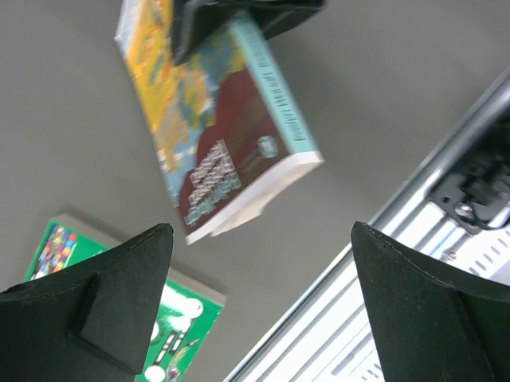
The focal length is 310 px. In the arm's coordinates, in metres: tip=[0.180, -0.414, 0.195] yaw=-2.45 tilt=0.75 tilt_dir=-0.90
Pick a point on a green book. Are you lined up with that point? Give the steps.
Green book: at (190, 306)
Spot straight below the gripper: (260, 189)
Error right in the picture ≈ -0.076 m
Error up in the picture ≈ -0.121 m
Picture right, in the arm's axes = (cos(yaw), sin(yaw)) = (cos(-2.45), sin(-2.45)) = (-0.770, -0.638)
Picture up, in the arm's axes = (-sin(yaw), cos(yaw)) = (0.638, -0.770)
Move = error right × picture right + error up × picture up = -0.076 × (-0.770, -0.638) + (-0.121) × (0.638, -0.770) = (-0.019, 0.142) m
Goal = tip + move = (0.180, -0.414) + (-0.019, 0.142) = (0.161, -0.272) m
Distance to move = √((-0.019)² + 0.142²) = 0.143 m
Lined up (within 0.02 m)? 0.143 ≥ 0.02, so no
